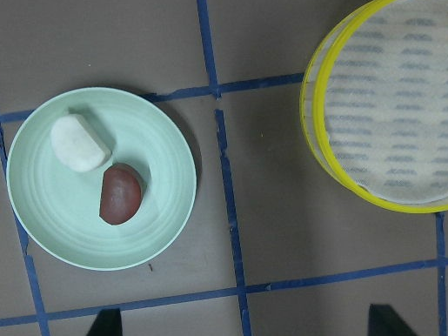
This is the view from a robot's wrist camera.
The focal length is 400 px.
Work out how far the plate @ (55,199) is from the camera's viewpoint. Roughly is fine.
about 45 centimeters
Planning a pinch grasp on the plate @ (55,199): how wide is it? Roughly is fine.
about 20 centimeters
